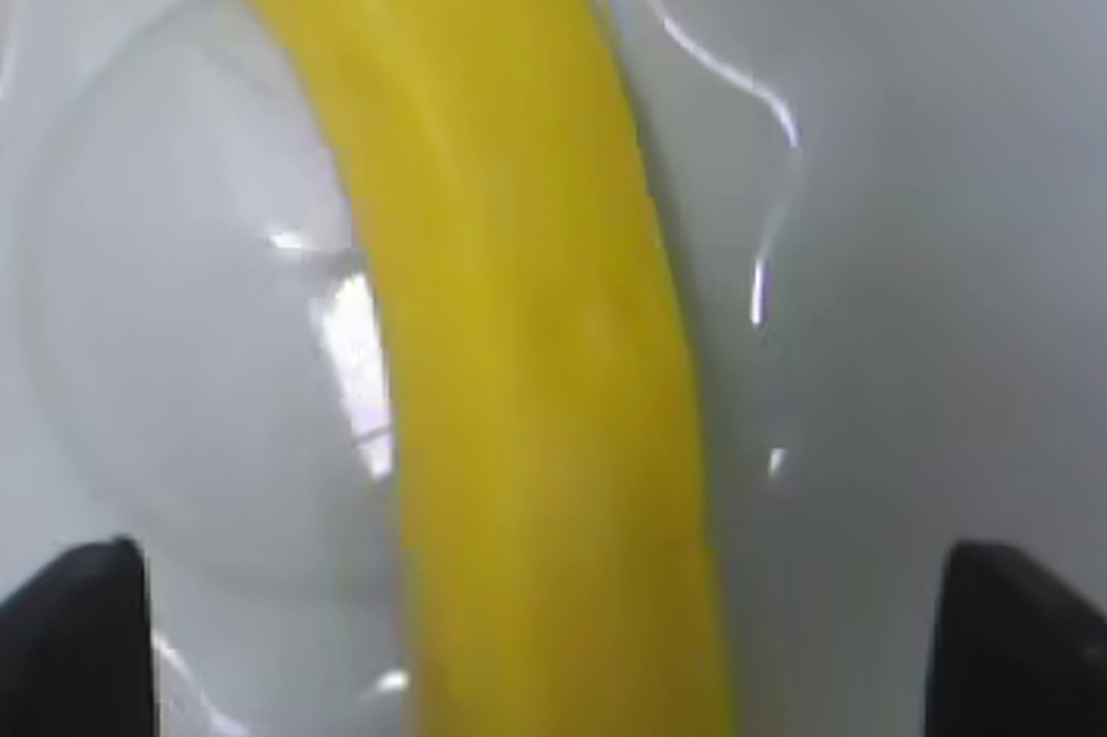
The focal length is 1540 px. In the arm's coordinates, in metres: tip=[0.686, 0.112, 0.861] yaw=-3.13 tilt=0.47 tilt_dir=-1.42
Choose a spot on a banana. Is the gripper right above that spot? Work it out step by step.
Banana: pixel (503, 299)
Spot straight below the gripper: (552, 586)
Gap right in the picture ≈ -0.006 m
Gap up in the picture ≈ 0.029 m
Picture right, in the arm's axes = (cos(yaw), sin(yaw)) = (cos(-3.13), sin(-3.13)) = (-1.000, -0.012)
Picture up, in the arm's axes = (-sin(yaw), cos(yaw)) = (0.012, -1.000)
Move = gap right · picture right + gap up · picture up = -0.006 · (-1.000, -0.012) + 0.029 · (0.012, -1.000) = (0.006, -0.029) m
New position = tip + move = (0.686, 0.112) + (0.006, -0.029) = (0.692, 0.083) m
Length of the move = √(0.006² + (-0.029)²) = 0.030 m
Lined up (within 0.02 m)? 0.030 ≥ 0.02, so no
